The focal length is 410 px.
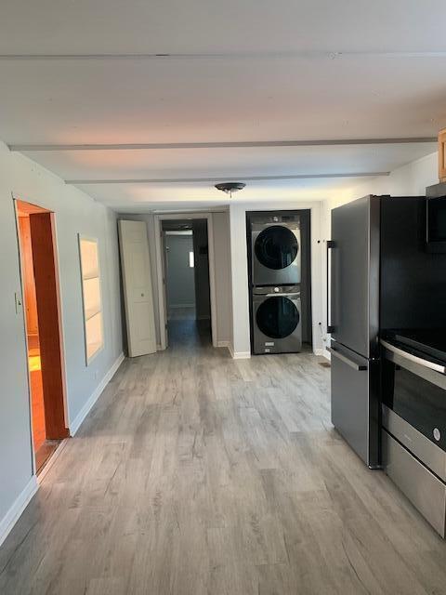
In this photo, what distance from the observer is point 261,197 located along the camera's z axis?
202 inches

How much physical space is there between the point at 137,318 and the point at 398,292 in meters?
4.27

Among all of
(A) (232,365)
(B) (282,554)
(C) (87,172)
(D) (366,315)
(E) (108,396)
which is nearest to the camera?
(B) (282,554)

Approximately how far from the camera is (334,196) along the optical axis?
520 cm

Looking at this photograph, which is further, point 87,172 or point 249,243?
point 249,243

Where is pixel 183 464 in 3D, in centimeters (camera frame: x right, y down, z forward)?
(-28, 118, 292)

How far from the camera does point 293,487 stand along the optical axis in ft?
8.52

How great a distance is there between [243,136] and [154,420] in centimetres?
255

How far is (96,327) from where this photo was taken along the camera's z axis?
179 inches

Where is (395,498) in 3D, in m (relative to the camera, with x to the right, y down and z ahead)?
(1.02, 1.19, 2.45)

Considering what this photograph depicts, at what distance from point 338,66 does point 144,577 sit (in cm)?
234

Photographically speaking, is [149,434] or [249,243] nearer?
[149,434]

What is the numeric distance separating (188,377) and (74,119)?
3.51 meters

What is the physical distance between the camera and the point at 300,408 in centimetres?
391

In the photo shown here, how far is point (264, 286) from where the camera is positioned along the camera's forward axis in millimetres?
5934

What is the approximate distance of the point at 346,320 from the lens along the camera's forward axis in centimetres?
300

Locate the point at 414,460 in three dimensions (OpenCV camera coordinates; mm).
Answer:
(1059, 900, 2281)

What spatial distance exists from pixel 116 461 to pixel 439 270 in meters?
2.57

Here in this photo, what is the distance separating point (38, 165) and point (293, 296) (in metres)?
3.91

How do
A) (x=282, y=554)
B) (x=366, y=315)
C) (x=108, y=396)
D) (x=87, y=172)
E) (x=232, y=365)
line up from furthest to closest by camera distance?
1. (x=232, y=365)
2. (x=108, y=396)
3. (x=87, y=172)
4. (x=366, y=315)
5. (x=282, y=554)

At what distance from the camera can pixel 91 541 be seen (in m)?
2.15

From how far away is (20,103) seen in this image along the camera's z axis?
1843 millimetres
